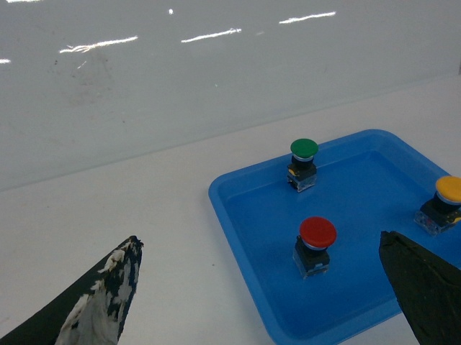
<question>Which one is less deep in the scene, the yellow button at pixel (447, 185) or the tray?</question>
<answer>The yellow button</answer>
<question>Which one is less deep in the scene, the red button at pixel (318, 231) or the green-capped button at pixel (303, 147)?</question>
<answer>The red button</answer>
<question>In the real world, how wide is the green-capped button at pixel (303, 147)?</question>
<answer>About 37 mm</answer>
<question>Please work out how wide the red button at pixel (318, 231) is.</question>
<answer>About 37 mm</answer>
<question>Please compute the straight-line distance between the green-capped button at pixel (303, 147) and the tray at pixel (375, 181).</question>
<answer>About 139 mm</answer>
<question>What distance separates the red button at pixel (318, 231) from the yellow button at pixel (447, 185)?</question>
<answer>About 171 mm</answer>
